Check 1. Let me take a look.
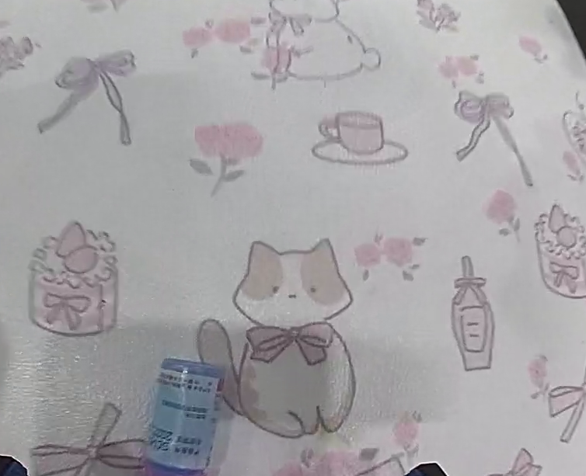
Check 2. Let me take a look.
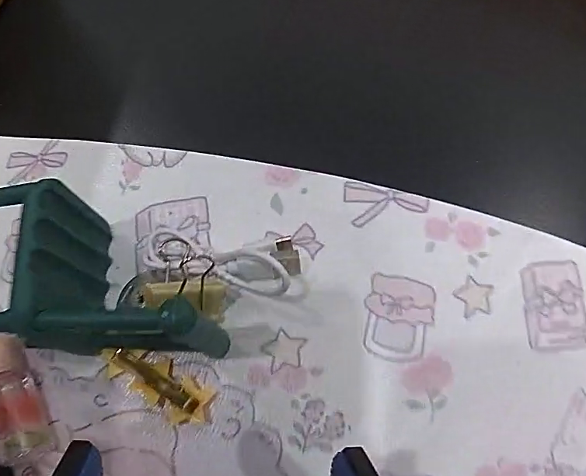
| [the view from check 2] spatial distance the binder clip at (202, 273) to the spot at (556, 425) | 182 millimetres |
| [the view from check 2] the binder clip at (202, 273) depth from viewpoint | 213 millimetres |
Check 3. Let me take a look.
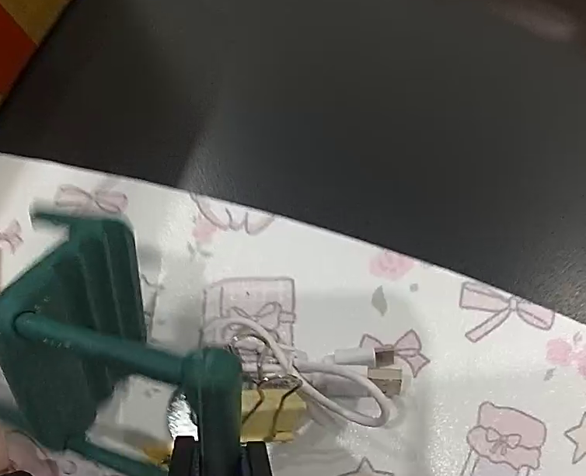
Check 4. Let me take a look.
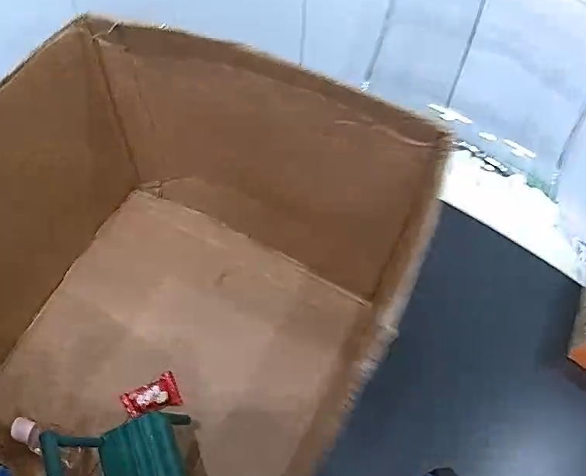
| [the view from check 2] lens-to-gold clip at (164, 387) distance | 191 millimetres |
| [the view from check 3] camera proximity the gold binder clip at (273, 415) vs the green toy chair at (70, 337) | the green toy chair |
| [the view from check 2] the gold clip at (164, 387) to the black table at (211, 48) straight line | 187 millimetres |
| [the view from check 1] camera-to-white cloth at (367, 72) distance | 188 millimetres |
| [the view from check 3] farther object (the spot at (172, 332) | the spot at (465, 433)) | the spot at (172, 332) |
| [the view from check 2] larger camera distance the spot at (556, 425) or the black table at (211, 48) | the black table at (211, 48) |
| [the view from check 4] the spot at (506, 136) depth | 957 millimetres |
